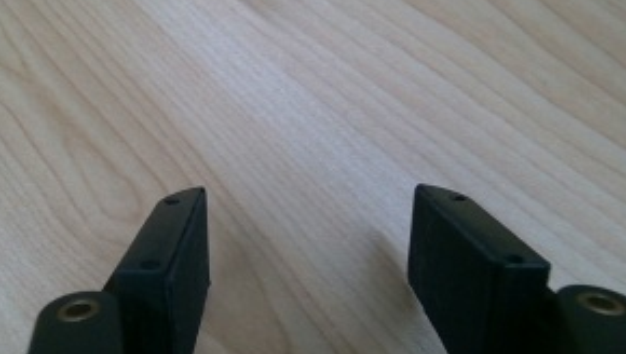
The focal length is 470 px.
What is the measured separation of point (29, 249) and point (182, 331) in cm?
6.0

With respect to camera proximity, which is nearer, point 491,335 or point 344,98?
point 491,335

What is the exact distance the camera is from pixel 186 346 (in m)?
0.074

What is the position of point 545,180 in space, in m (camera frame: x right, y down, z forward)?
(0.060, 0.001, 0.127)

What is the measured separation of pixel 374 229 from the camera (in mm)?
117

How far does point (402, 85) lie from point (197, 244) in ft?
0.253

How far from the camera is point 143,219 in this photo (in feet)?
0.368

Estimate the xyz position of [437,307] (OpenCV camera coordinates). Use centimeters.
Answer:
(2.2, 2.4, 8.7)

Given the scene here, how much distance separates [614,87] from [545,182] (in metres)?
0.039

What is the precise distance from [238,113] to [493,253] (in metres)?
0.076

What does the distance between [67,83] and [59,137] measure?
0.016m

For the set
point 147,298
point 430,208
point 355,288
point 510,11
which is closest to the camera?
point 147,298

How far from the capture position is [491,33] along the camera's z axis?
143mm

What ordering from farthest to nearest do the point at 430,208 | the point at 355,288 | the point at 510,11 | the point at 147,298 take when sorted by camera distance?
the point at 510,11, the point at 355,288, the point at 430,208, the point at 147,298

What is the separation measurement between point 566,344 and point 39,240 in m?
0.109

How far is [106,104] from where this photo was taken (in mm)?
122

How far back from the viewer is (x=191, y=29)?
13.4cm

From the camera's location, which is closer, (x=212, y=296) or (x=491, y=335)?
(x=491, y=335)

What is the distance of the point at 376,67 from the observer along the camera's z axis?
0.135 meters

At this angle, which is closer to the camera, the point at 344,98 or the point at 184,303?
the point at 184,303

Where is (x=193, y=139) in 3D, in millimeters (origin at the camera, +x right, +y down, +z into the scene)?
(-32, -10, 121)

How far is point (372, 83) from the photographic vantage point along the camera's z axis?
13.3cm

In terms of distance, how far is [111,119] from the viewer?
0.121 meters
